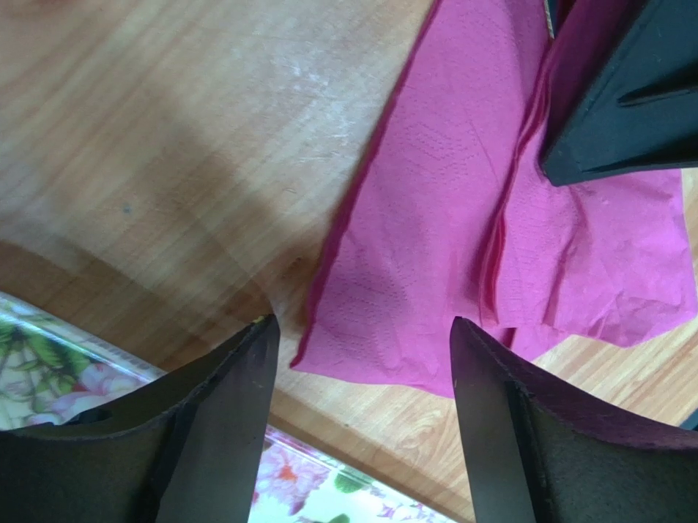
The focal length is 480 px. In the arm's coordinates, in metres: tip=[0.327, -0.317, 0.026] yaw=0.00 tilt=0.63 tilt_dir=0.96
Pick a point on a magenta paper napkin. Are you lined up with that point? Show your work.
Magenta paper napkin: at (507, 251)
Going straight down, the gripper lands at: (348, 310)
Gap right in the picture: about 0.064 m
Gap up in the picture: about 0.013 m
Picture right, in the arm's axes = (cos(yaw), sin(yaw)) = (cos(0.00), sin(0.00)) = (1.000, 0.000)
Picture up, in the arm's axes = (-sin(yaw), cos(yaw)) = (0.000, 1.000)
Move = gap right * picture right + gap up * picture up = 0.064 * (1.000, 0.000) + 0.013 * (0.000, 1.000) = (0.064, 0.013) m
Target = tip + move = (0.327, -0.317) + (0.064, 0.013) = (0.391, -0.304) m
Distance to move = sqrt(0.064^2 + 0.013^2) = 0.065 m
Lined up (within 0.02 m)? 0.065 >= 0.02, so no
